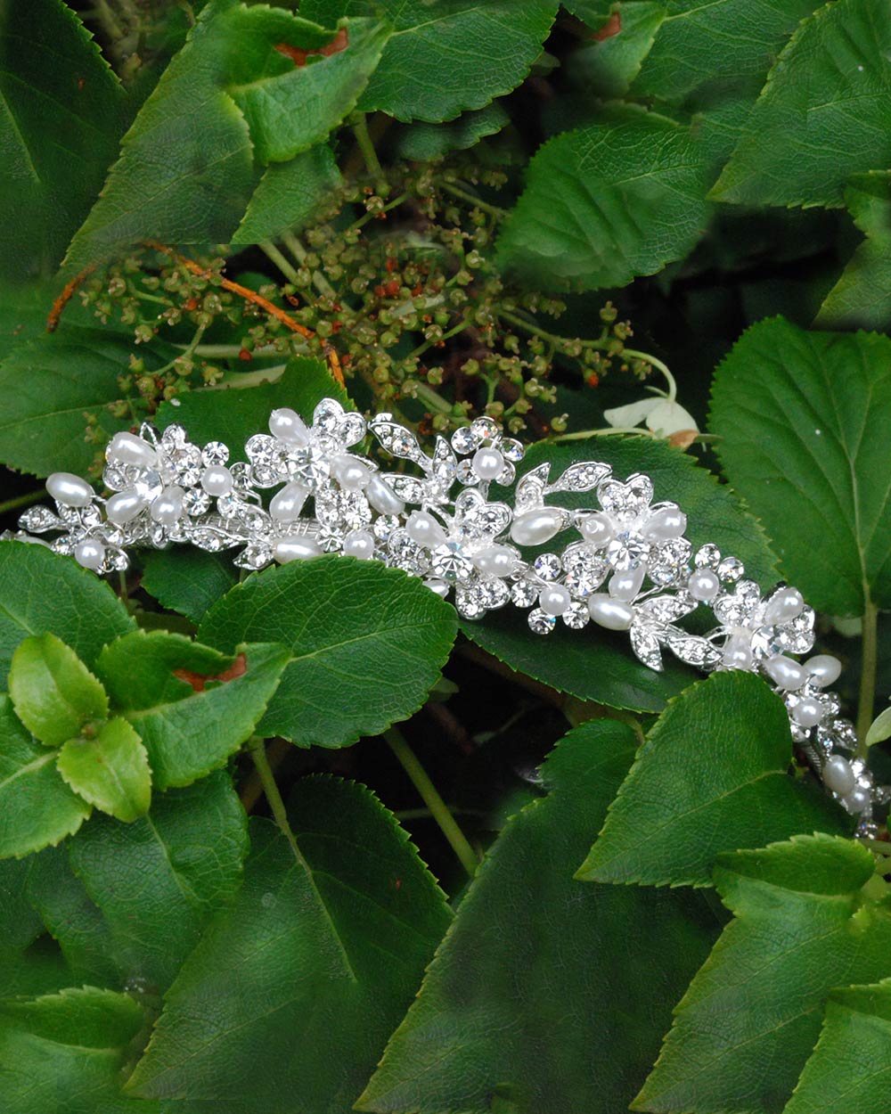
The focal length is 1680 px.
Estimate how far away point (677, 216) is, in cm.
35.9
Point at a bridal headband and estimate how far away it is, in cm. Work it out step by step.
Pixel: (467, 546)
Edge pixels: (59, 472), (834, 659)
Size in pixels = sqrt((834 - 59)^2 + (659 - 472)^2) = 797 px
Real size ≈ 15.7 cm
Distance from the camera = focal length * real size / size in pixels = 1680 * 15.7 / 797 = 33.1 cm
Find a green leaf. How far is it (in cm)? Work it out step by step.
Pixel: (600, 647)
Edge pixels: (555, 687), (695, 464)
Size in pixels = sqrt((695 - 555)^2 + (687 - 464)^2) = 263 px
Real size ≈ 5.3 cm
Distance from the camera = focal length * real size / size in pixels = 1680 * 5.3 / 263 = 33.9 cm
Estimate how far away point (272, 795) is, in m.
0.34
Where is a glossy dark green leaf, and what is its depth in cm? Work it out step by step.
Pixel: (708, 789)
Edge pixels: (588, 880), (787, 724)
Size in pixels = sqrt((787 - 588)^2 + (880 - 724)^2) = 253 px
Real size ≈ 4.7 cm
Distance from the camera = focal length * real size / size in pixels = 1680 * 4.7 / 253 = 31.2 cm
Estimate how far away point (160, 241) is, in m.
0.34
